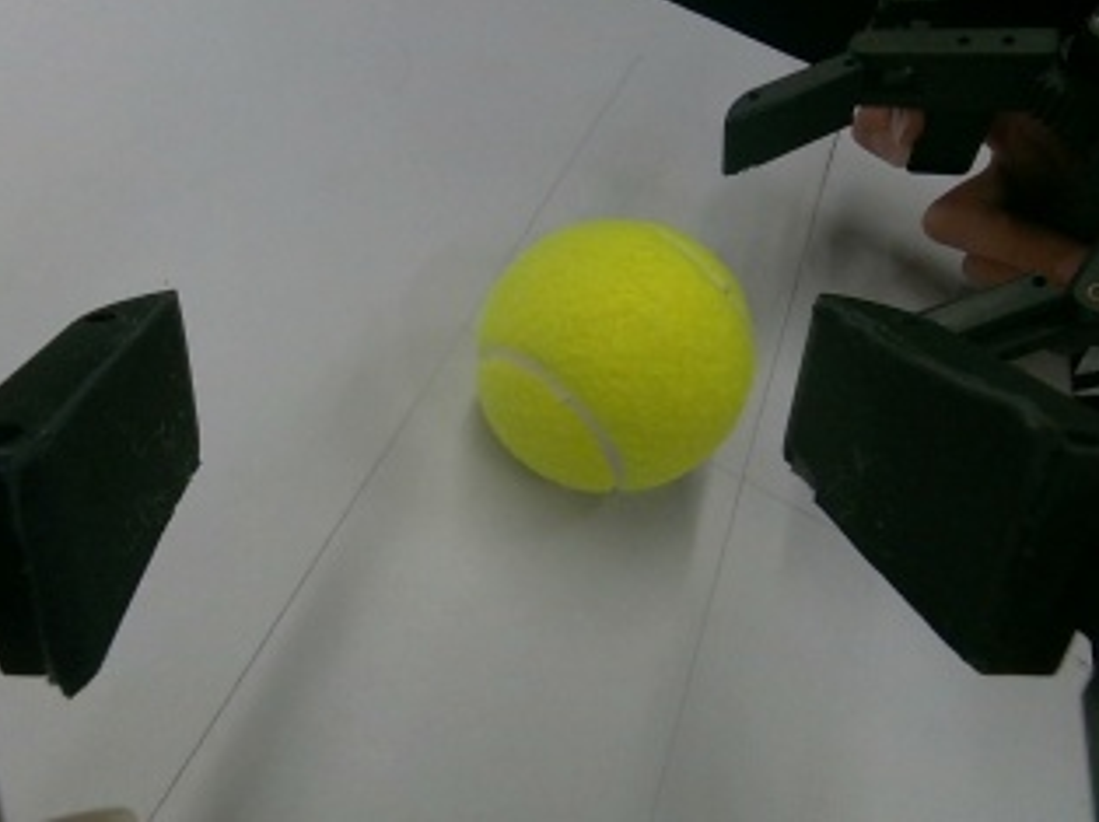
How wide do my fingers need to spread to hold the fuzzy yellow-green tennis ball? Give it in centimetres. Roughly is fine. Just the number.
6
